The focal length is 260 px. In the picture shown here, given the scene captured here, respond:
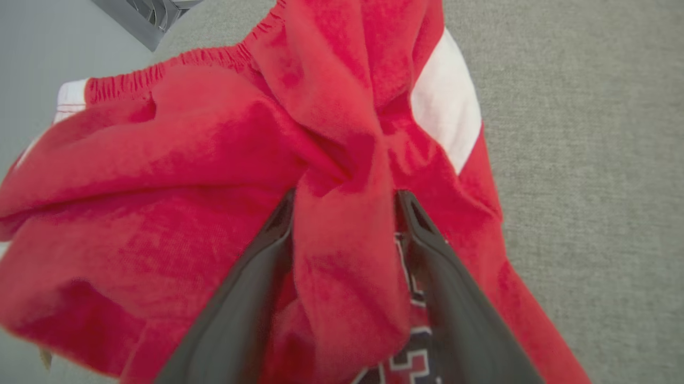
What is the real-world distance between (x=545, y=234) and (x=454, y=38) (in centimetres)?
10.0

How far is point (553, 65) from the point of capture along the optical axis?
0.382ft

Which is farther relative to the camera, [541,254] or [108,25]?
[108,25]

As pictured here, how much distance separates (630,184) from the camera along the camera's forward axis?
0.316 ft

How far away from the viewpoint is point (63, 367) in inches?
4.57

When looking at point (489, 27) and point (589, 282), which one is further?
point (489, 27)

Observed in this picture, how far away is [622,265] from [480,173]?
0.198 ft

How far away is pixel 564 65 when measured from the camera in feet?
0.38

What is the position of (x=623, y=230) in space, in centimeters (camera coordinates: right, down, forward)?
(10.5, 1.7, 9.2)

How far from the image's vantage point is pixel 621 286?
87mm

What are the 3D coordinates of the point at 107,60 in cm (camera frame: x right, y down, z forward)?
(-41.2, -21.7, 43.4)

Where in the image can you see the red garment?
(331, 133)

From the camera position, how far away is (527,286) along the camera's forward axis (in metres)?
0.09

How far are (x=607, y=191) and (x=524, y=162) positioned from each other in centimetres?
3.2

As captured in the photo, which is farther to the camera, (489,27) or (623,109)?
(489,27)

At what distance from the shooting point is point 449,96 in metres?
0.10

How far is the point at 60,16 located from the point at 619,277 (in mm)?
655

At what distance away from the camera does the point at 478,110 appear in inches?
4.10
